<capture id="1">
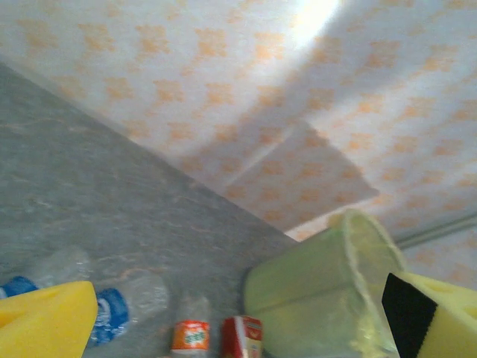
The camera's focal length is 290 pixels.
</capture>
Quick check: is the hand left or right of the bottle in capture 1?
right
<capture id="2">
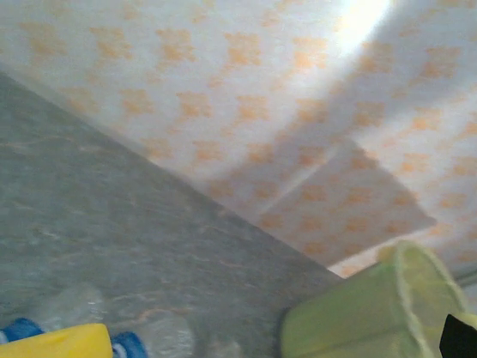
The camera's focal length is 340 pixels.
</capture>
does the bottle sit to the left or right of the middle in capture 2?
left
